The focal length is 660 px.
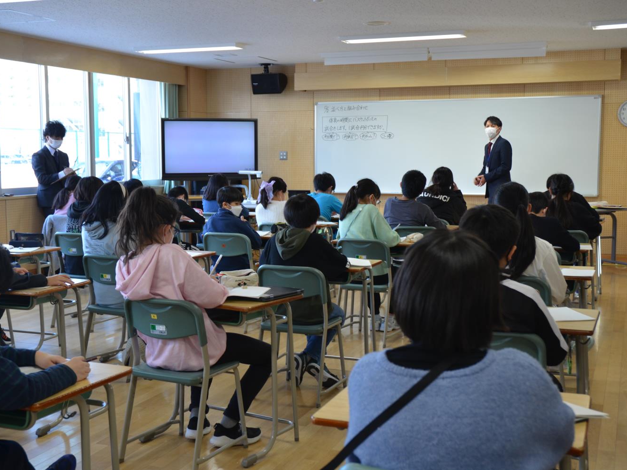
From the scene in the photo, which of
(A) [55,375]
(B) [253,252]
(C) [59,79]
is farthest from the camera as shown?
(C) [59,79]

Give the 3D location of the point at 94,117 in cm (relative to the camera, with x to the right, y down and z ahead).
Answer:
(-290, -156, 875)

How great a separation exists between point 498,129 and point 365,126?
115 inches

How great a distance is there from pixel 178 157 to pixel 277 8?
13.6 feet

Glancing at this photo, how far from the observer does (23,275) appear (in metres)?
3.57

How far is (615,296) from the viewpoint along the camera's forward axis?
671 centimetres

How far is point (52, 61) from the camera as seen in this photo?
25.3 ft

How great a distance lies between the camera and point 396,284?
1.32 metres

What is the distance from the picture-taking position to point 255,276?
336 cm

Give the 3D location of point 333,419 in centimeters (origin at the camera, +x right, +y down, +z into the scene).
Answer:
(5, 47, 167)

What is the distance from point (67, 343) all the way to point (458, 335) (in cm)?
432

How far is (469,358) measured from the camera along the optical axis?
1.20m

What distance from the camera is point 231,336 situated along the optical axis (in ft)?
9.88

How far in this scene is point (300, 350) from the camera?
4.69m

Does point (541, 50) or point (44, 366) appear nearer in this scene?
point (44, 366)

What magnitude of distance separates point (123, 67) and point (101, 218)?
5.23m

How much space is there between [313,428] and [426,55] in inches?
253

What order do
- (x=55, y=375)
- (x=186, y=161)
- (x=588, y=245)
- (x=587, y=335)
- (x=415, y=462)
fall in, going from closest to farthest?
1. (x=415, y=462)
2. (x=55, y=375)
3. (x=587, y=335)
4. (x=588, y=245)
5. (x=186, y=161)

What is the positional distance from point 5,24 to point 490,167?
17.2 feet

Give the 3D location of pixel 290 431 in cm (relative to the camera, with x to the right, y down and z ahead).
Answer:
(-12, 99, 333)

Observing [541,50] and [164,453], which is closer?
[164,453]

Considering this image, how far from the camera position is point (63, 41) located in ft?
25.6

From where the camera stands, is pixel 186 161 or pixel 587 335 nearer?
pixel 587 335
